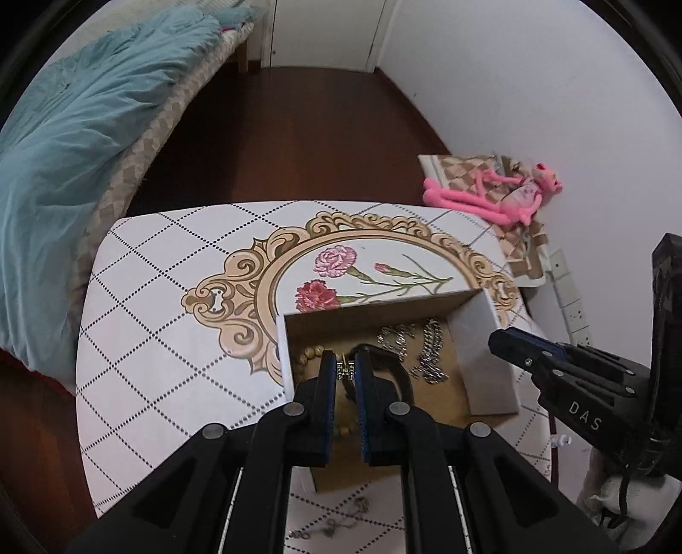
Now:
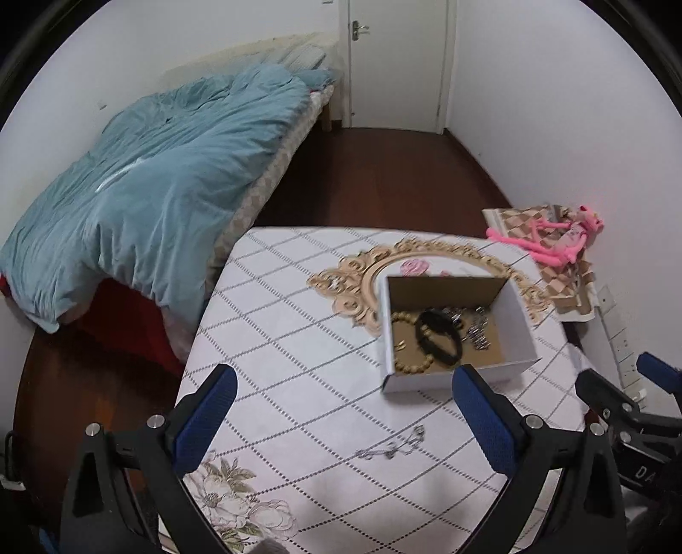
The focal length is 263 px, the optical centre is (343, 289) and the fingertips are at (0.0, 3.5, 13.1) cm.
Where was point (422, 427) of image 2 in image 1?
[364, 499]
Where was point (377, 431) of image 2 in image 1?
[310, 510]
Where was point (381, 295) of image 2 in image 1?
[279, 336]
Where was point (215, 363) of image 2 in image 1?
[102, 437]
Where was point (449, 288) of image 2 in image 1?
[391, 310]
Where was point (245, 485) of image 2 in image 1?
out of view
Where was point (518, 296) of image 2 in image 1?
[493, 311]
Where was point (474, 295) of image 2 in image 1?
[428, 310]
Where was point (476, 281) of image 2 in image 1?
[434, 296]
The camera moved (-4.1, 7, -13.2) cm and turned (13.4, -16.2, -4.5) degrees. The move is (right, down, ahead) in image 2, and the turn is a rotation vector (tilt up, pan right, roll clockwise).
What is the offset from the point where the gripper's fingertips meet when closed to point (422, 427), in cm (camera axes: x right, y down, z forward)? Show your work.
Match in image 1: (364, 499)
Lens distortion: too large to triangulate
Depth by eye ≈ 25.3 cm
Right of the camera ≈ 8.8 cm
Down from the camera ≈ 15.3 cm
From the fingertips = (right, down, depth) - fingertips = (8.8, 15.3, 25.3) - (0.0, 3.5, 13.1) = (8.8, 11.8, 12.2) cm
Would the fingertips close on that exact spot? no
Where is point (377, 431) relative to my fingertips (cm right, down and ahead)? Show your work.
Match in image 1: (310, 510)
Lens distortion: too large to triangulate
Depth by eye ≈ 25.4 cm
Right of the camera ≈ 3.7 cm
Down from the camera ≈ 15.4 cm
From the fingertips = (right, down, depth) - fingertips = (3.7, 15.4, 25.4) - (0.0, 3.5, 13.1) = (3.7, 11.9, 12.3) cm
Would the fingertips close on that exact spot? no
